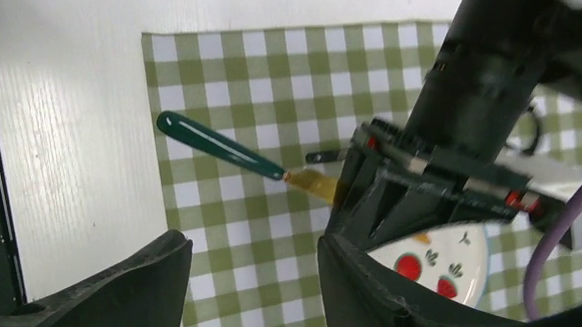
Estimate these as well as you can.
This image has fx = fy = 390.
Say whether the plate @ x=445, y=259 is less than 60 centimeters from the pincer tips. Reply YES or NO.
YES.
